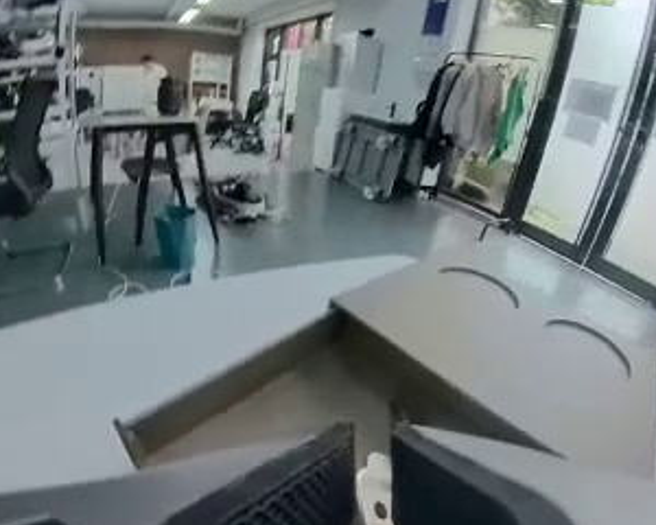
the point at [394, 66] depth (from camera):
141 in
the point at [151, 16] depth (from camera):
242 in
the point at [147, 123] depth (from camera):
62 in
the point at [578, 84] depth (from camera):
85 in
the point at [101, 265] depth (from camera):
67 in
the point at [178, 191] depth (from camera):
79 in
